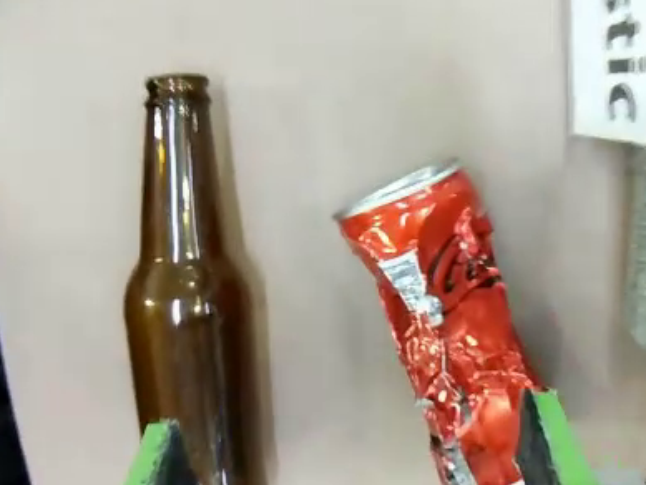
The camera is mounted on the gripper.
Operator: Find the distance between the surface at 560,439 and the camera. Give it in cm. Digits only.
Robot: 11.7
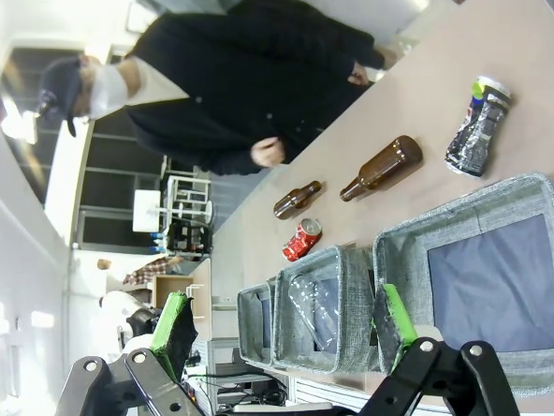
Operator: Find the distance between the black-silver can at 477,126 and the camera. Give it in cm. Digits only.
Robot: 37.0
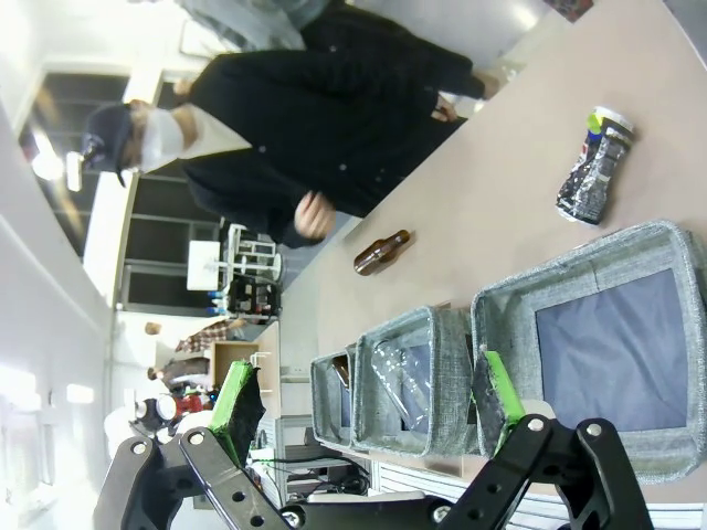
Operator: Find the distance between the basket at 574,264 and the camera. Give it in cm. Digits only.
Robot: 37.1
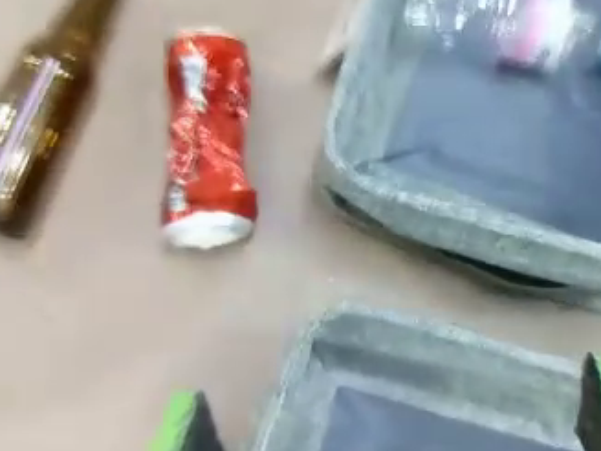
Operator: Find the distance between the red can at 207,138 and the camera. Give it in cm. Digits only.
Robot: 37.3
